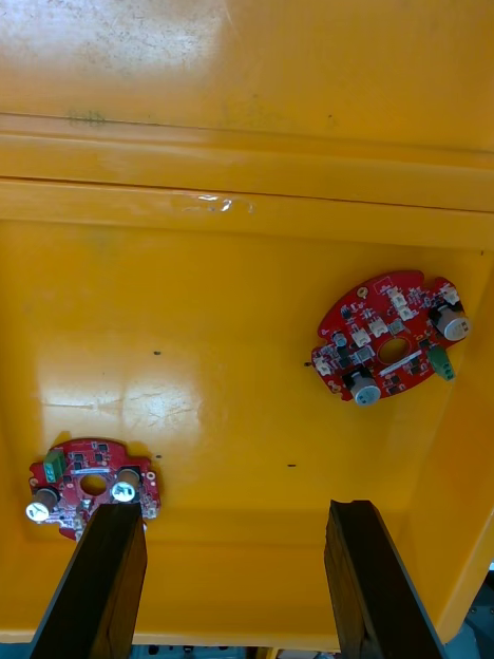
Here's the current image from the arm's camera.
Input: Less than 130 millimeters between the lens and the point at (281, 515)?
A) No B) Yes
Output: A
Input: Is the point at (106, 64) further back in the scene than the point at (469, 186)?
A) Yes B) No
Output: A
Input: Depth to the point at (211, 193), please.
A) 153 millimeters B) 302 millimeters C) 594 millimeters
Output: A
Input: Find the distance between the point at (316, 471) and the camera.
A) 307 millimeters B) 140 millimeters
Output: A
